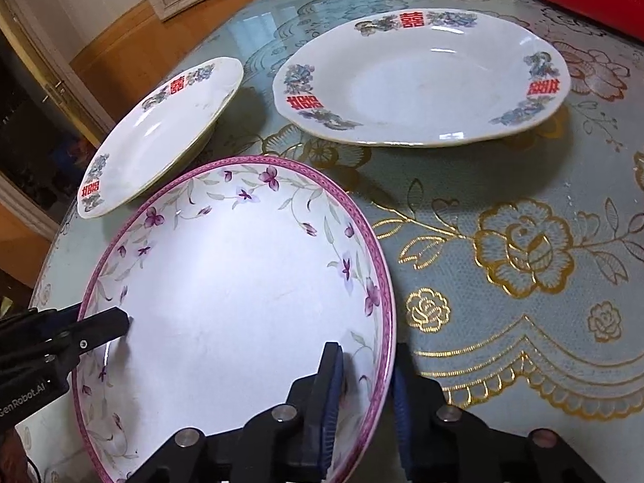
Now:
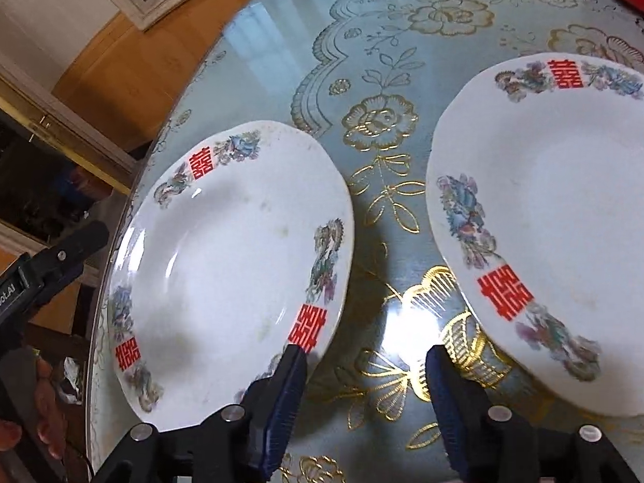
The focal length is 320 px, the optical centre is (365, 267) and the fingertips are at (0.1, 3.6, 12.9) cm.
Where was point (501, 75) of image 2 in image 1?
[360, 23]
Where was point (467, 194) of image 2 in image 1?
[305, 71]
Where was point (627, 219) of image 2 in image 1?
[434, 88]
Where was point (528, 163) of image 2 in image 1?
[366, 68]
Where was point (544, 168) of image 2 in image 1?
[374, 68]
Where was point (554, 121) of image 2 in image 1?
[394, 46]
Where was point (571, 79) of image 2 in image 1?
[415, 22]
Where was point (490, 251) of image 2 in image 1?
[304, 90]
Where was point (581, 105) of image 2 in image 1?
[419, 36]
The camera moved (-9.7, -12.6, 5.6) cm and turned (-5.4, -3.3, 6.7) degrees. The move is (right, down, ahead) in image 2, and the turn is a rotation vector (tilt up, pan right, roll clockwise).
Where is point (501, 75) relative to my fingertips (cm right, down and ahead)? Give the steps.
Same point in image 1: (360, 23)
Lens distortion: too large to triangulate
Depth by eye: about 15.0 cm
Right of the camera: about 8.0 cm
Down from the camera: about -11.2 cm
From the fingertips = (right, down, depth) - fingertips = (8.0, -11.2, 15.0) - (0.1, 3.6, 12.9) = (7.9, -14.8, 2.1) cm
Between the fingers? no
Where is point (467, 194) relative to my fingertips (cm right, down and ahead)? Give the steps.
Same point in image 1: (305, 71)
Lens distortion: too large to triangulate
Depth by eye: about 13.6 cm
Right of the camera: about 4.6 cm
Down from the camera: about -3.3 cm
From the fingertips = (right, down, depth) - fingertips = (4.6, -3.3, 13.6) - (0.1, 3.6, 12.9) = (4.5, -6.9, 0.7) cm
Between the fingers? no
